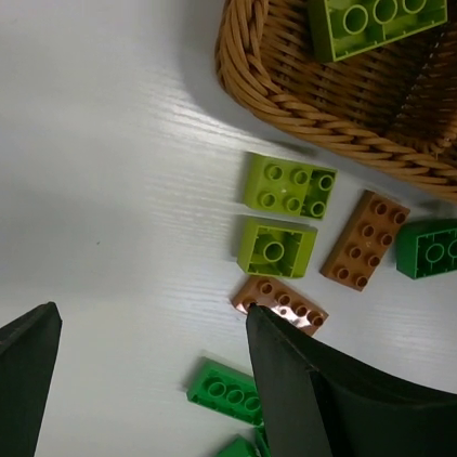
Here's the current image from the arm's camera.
Is the wicker tray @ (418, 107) sitting left or right of the fingertips?
A) left
B) right
Answer: B)
Please estimate how far the wicker tray lies ahead of the gripper tips along its pointing axis.
A) 14 centimeters
B) 19 centimeters
Answer: A)
